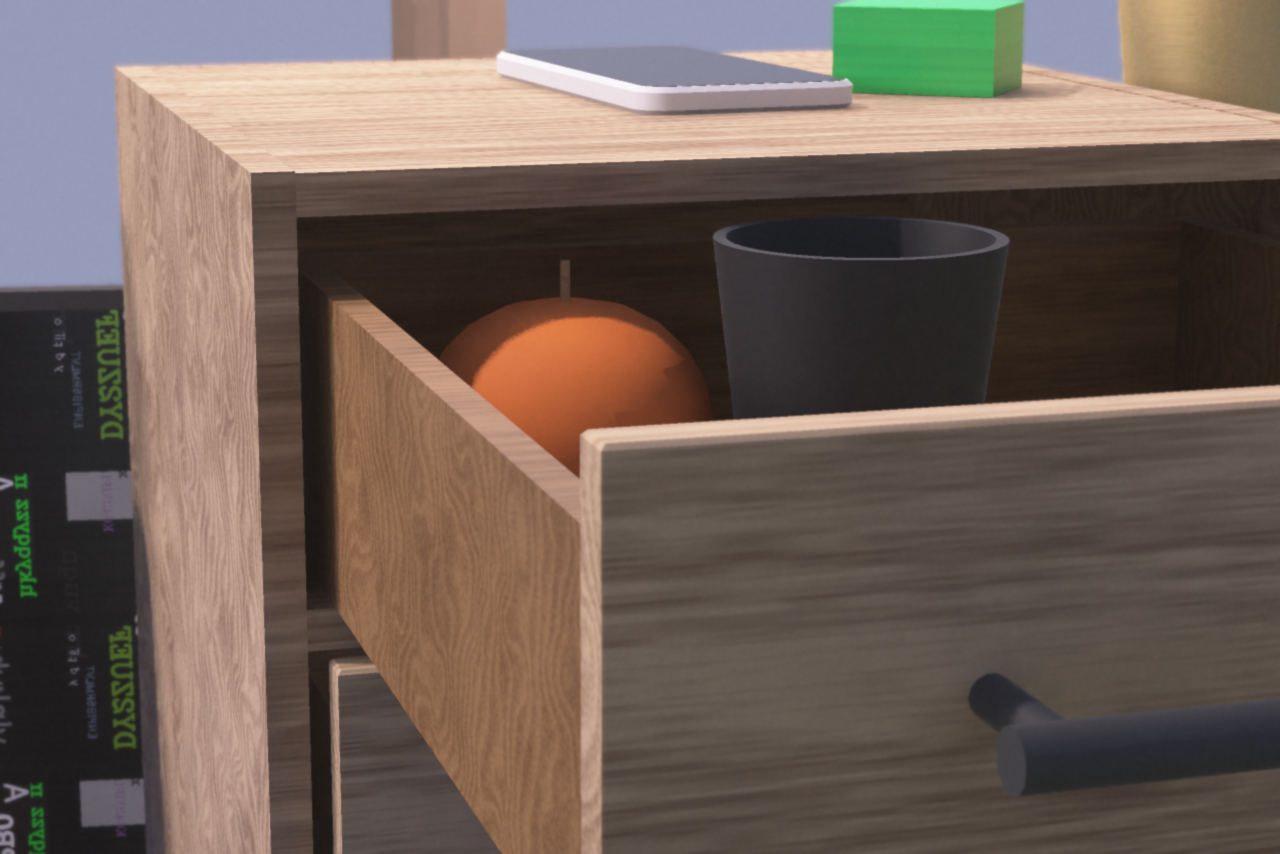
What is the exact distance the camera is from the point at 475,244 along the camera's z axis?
961mm

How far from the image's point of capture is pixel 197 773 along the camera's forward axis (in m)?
0.808

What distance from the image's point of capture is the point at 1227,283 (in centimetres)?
74.8

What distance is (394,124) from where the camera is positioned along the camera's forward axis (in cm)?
74.0

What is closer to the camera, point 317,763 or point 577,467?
point 577,467

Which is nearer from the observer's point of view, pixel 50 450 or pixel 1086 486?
pixel 1086 486

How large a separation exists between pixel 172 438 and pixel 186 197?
0.097 m

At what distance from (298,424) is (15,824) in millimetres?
567

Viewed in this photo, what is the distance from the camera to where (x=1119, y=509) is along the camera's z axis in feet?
1.444

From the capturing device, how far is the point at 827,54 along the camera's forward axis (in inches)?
38.28

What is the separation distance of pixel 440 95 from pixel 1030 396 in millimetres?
202

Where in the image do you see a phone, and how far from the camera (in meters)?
(674, 80), 0.780 meters

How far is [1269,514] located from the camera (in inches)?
17.65

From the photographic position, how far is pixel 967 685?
0.439m

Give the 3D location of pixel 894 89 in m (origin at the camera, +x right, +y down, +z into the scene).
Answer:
(0.078, -0.103, 0.823)

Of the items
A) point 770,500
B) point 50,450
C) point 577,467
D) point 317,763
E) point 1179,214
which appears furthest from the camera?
point 50,450

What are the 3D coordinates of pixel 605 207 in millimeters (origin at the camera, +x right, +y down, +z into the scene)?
(-12, -79, 973)

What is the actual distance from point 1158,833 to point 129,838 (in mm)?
780
